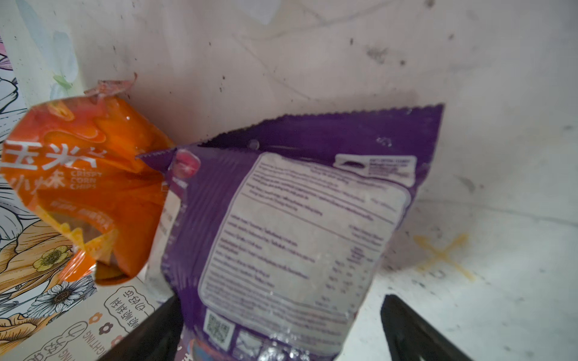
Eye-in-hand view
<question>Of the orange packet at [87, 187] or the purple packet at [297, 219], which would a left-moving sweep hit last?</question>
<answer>The orange packet.</answer>
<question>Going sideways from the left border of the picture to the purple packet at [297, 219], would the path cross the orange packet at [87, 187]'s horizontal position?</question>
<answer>Yes.</answer>
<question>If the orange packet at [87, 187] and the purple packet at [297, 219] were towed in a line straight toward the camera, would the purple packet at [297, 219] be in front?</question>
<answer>Yes.</answer>
